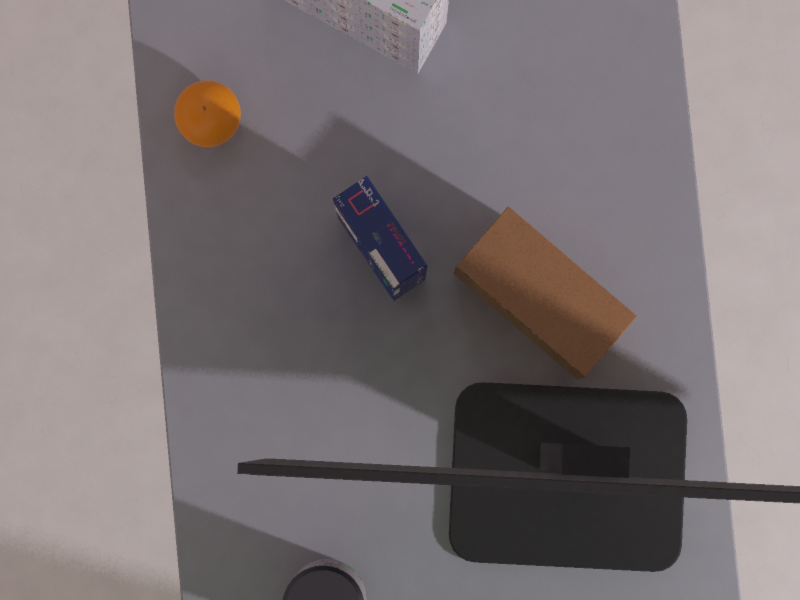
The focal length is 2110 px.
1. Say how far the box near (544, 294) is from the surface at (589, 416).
The distance is about 0.14 m.
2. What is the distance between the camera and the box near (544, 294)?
Its depth is about 1.93 m.
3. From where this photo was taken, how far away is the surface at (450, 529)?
1.99 m or so.
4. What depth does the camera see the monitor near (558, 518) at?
Estimated at 1.99 m.
